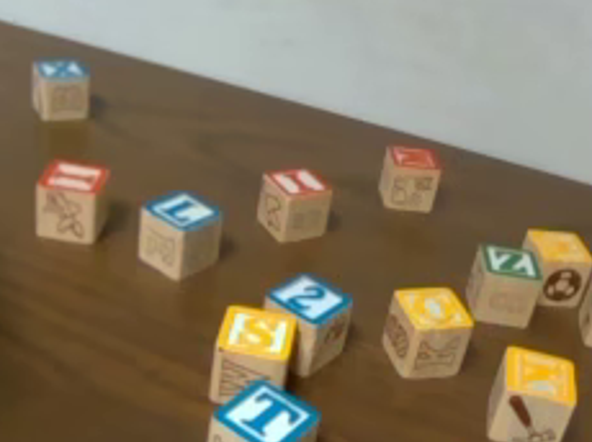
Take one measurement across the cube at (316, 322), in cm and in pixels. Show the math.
Actual size ≈ 4.1 cm
Edge pixels: (296, 276), (332, 358)
Size in pixels = sqrt((332 - 296)^2 + (358 - 276)^2) = 90 px
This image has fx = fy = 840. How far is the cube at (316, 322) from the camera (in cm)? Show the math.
Distance = focal length * actual size / size in pixels = 840 * 4.1 / 90 = 38.3 cm
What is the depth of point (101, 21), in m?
0.664
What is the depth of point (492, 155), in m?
0.627
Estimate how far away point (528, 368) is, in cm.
35.5
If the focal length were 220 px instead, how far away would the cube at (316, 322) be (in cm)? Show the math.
Distance = focal length * actual size / size in pixels = 220 * 4.1 / 90 = 10.0 cm
